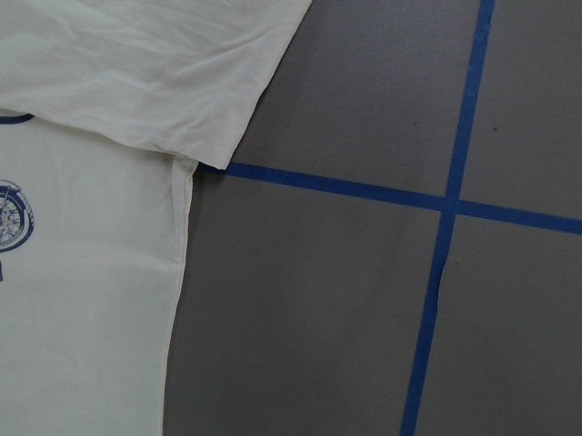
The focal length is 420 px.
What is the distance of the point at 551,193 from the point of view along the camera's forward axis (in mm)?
287

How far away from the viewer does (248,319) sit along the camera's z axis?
29.3 centimetres

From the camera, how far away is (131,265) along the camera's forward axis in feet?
0.957

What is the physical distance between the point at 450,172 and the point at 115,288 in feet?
0.803

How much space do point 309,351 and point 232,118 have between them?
16.7 centimetres

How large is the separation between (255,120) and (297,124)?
29 mm

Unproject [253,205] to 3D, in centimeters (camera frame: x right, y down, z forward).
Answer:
(-2.7, -0.8, 29.2)

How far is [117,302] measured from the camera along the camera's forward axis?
0.961 feet

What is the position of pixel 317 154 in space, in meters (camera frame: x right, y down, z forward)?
(0.018, -0.043, 0.290)

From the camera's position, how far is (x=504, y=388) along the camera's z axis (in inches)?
11.39

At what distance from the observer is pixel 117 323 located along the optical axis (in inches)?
11.56

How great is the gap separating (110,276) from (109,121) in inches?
4.21

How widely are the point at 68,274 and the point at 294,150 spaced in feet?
0.587

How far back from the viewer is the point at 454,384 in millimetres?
290

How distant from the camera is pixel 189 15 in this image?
0.947 ft

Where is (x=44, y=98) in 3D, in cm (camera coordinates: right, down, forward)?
(-16.9, -8.1, 28.6)

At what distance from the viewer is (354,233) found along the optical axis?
290 millimetres

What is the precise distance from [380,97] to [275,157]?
83 mm
